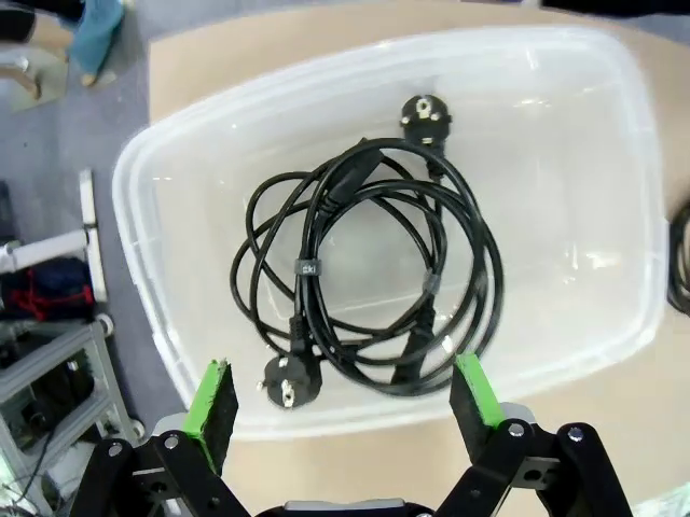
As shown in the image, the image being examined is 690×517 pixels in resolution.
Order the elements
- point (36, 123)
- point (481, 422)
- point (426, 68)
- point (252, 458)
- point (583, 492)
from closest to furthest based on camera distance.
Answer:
point (583, 492)
point (481, 422)
point (426, 68)
point (252, 458)
point (36, 123)

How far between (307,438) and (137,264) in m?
0.25

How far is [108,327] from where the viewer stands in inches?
52.38

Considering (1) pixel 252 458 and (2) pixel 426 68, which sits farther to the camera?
(1) pixel 252 458

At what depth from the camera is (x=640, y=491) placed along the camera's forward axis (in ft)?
1.20

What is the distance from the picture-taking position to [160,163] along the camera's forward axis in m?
0.22

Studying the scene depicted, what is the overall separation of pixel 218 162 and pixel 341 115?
0.10 metres

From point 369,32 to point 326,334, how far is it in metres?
0.23

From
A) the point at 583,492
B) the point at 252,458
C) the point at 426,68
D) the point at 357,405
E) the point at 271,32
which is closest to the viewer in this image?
the point at 583,492

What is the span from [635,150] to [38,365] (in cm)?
142.3

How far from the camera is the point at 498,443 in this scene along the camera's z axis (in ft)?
0.29

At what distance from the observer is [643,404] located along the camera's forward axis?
0.33 m

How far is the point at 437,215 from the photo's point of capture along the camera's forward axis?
0.889ft

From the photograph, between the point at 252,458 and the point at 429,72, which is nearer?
the point at 429,72

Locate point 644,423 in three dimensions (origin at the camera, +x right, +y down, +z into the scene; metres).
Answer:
(0.360, 0.190, 0.340)

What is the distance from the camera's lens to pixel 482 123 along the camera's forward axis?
0.900ft

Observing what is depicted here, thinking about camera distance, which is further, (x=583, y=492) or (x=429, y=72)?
(x=429, y=72)

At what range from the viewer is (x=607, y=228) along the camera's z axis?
0.24 m

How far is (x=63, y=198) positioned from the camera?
1278 mm

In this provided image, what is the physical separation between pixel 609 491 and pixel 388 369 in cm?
21.3

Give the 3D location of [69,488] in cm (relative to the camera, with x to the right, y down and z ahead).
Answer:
(-119.6, 97.4, 119.5)

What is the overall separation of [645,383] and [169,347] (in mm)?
465

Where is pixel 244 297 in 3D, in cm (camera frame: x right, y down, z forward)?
(-8.4, 2.7, 32.2)
